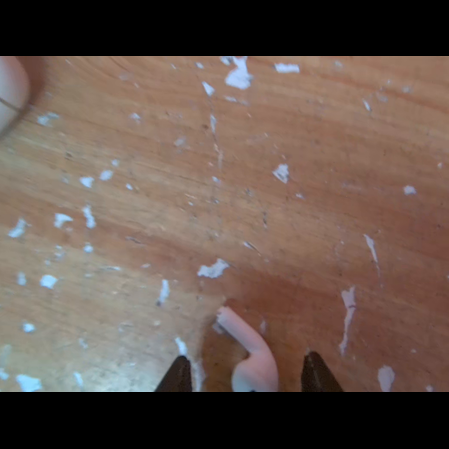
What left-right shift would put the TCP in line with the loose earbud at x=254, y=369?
right 0.3 cm
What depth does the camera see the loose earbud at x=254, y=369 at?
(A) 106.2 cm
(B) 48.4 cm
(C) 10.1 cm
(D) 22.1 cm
C
